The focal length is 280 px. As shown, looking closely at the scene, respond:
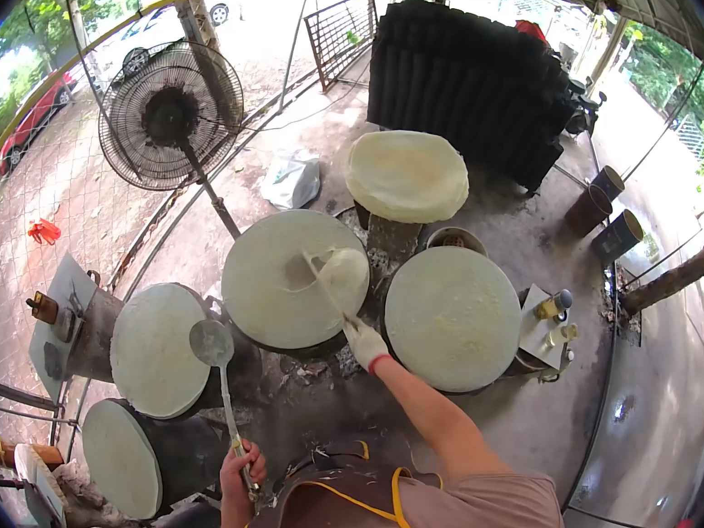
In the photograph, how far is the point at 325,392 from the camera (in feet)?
4.252

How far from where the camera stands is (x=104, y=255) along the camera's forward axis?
1.592 meters

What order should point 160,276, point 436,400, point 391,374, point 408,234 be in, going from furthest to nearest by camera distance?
point 160,276 > point 408,234 > point 391,374 > point 436,400

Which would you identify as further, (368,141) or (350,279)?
(368,141)

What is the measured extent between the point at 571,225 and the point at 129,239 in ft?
12.678

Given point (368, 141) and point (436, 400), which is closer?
point (436, 400)

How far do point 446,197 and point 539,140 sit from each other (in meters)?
1.531

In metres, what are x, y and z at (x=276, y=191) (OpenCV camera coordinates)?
(-0.488, -0.471, 1.722)

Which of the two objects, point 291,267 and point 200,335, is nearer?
point 200,335

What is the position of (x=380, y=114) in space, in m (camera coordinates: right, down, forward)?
(0.221, -1.152, 1.931)

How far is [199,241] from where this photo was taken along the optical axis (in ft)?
5.502

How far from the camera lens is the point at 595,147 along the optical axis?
239.5 centimetres

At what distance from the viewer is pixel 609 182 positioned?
1717 millimetres

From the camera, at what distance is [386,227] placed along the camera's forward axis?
0.975 m

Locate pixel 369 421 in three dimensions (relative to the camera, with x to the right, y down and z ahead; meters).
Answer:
(0.089, 0.824, 1.299)

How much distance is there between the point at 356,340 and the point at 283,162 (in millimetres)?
1507

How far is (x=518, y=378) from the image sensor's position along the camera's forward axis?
1338mm

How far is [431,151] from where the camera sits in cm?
78.9

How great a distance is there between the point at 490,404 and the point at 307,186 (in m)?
1.715

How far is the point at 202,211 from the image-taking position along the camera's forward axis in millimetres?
1811

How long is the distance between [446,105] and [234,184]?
63.69 inches

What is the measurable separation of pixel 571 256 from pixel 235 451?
2.530m

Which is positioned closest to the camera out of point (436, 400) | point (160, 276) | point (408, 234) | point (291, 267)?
point (436, 400)
